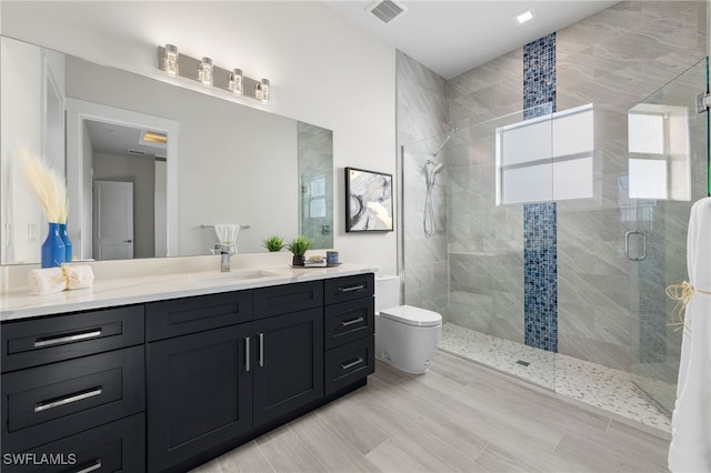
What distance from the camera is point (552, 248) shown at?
2748mm

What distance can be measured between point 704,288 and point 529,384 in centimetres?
153

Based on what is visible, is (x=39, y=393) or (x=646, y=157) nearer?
(x=39, y=393)

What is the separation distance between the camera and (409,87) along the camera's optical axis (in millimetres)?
3238

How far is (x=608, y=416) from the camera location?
5.82 feet

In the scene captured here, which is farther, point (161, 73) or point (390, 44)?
point (390, 44)

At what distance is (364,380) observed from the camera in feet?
7.04

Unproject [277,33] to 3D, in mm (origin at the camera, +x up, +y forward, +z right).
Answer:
(1506, 2219, -582)

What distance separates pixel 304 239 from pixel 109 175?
121 cm

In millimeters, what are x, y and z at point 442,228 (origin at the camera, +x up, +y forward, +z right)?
(89, 3189, 931)

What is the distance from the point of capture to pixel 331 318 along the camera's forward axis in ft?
6.16

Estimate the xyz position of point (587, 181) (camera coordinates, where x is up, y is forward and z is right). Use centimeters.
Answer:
(48, 259, 201)

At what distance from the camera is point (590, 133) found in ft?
8.50

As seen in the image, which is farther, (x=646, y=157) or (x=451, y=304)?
(x=451, y=304)

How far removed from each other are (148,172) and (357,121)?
175 cm

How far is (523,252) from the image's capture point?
2779mm

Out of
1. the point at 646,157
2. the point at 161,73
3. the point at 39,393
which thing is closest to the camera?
the point at 39,393

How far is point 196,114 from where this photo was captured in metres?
1.87

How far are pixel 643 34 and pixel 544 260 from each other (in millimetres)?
1906

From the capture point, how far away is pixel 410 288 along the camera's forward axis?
3.13 metres

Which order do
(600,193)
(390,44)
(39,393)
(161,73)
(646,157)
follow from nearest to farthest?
(39,393) < (161,73) < (646,157) < (600,193) < (390,44)

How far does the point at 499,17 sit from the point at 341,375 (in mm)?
3204

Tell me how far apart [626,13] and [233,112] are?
10.4ft
